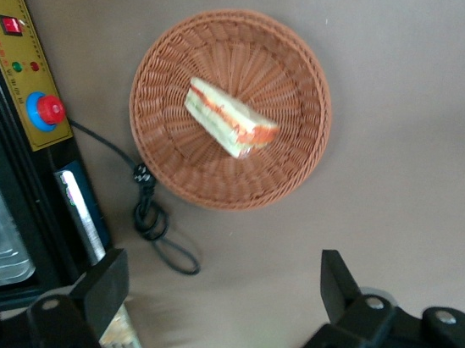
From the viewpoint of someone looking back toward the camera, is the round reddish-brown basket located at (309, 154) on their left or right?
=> left
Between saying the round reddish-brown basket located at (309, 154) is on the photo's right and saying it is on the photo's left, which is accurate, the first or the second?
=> the first
